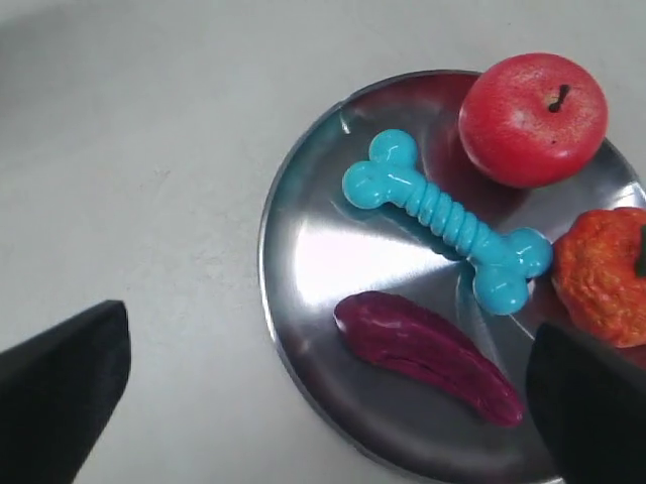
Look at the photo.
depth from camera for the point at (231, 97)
350mm
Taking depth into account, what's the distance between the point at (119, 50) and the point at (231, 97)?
86mm
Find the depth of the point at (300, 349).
296mm
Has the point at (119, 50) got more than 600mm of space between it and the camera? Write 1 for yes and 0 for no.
0
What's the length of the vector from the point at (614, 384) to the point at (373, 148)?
246mm
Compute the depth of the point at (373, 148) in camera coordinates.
324mm
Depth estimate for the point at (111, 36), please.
357mm
